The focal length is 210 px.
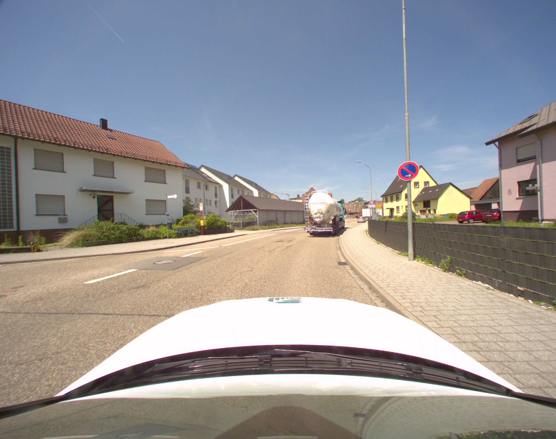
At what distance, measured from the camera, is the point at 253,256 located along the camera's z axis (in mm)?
8762

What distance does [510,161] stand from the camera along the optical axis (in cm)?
1821

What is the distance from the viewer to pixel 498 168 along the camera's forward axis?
19.1 meters

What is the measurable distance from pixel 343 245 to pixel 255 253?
4561mm

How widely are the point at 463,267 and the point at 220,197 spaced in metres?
40.4

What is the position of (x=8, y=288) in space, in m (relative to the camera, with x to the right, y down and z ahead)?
(-6.23, 1.59, 4.75)

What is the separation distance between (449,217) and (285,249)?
31.4 metres

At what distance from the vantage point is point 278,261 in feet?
24.6

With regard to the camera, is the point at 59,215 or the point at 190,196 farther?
the point at 190,196

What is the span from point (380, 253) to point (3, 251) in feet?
53.4

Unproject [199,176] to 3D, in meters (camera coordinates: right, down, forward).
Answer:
(-14.35, -7.18, 36.29)

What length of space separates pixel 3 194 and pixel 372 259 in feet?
64.1

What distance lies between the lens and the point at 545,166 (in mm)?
14431

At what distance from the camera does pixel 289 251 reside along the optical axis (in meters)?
9.84

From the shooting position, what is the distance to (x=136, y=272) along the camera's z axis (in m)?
6.14

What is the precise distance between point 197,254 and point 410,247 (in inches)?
358

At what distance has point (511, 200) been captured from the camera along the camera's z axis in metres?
18.3

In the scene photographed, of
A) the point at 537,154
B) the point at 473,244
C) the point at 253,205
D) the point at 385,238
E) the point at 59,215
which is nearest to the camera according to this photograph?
the point at 473,244

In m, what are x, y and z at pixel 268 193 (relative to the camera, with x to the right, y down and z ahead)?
(-3.79, -6.66, 57.56)

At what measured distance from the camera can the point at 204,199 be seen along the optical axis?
1431 inches

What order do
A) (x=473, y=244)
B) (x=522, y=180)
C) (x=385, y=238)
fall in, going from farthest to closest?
1. (x=522, y=180)
2. (x=385, y=238)
3. (x=473, y=244)

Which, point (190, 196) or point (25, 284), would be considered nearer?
point (25, 284)

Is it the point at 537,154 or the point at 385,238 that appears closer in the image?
the point at 385,238
